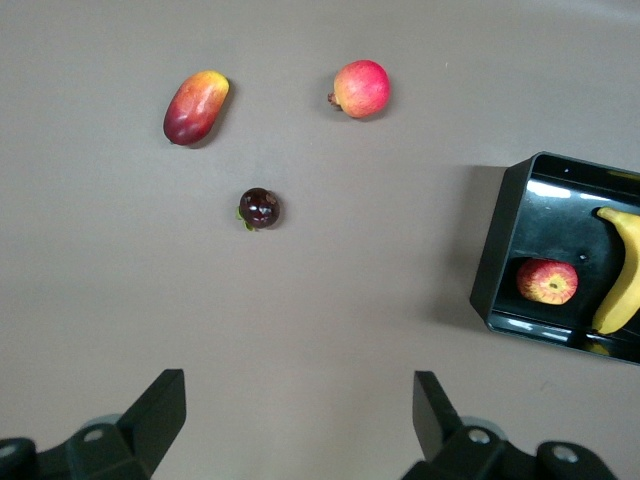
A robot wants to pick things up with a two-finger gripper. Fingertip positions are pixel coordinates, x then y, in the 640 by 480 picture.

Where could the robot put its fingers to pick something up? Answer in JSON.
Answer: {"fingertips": [[257, 181], [263, 234]]}

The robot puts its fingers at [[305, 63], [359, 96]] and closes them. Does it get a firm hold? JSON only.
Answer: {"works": false, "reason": "finger_hits_object"}

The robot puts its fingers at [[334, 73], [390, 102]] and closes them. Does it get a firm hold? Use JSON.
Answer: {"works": true}

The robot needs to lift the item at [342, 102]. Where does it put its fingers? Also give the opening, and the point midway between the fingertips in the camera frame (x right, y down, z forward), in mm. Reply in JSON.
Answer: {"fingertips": [[329, 85], [393, 95]], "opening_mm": 90, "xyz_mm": [54, -216, 544]}

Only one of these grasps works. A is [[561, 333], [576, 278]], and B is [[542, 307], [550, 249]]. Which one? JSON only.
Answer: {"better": "B", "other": "slips"}

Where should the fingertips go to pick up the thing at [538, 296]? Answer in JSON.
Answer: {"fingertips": [[539, 307], [547, 249]]}

